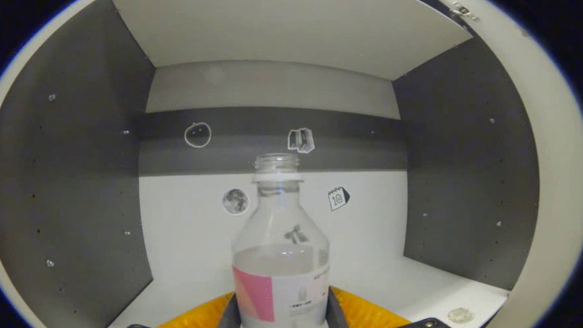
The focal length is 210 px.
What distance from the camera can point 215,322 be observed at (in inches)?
3.13

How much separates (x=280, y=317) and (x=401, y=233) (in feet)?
1.27

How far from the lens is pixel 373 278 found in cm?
30.5

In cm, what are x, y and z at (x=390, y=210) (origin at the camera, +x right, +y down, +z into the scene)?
(19.7, 10.0, 37.4)

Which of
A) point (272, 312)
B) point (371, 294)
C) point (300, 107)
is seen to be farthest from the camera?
point (300, 107)

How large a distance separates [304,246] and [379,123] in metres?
0.37

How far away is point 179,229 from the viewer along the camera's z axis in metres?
0.27

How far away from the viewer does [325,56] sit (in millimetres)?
351

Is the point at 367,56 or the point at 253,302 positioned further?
the point at 367,56

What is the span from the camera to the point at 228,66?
0.33 metres

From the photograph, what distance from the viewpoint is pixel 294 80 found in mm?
357

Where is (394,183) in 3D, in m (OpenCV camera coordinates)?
(0.206, 0.039, 0.383)

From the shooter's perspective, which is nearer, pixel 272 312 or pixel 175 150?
pixel 272 312

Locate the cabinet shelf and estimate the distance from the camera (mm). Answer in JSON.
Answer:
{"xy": [433, 294], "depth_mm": 199}

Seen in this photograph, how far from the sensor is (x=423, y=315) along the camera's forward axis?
0.510 ft

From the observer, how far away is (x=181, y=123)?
29.3cm

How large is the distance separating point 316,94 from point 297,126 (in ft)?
0.28

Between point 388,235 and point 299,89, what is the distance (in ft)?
1.18
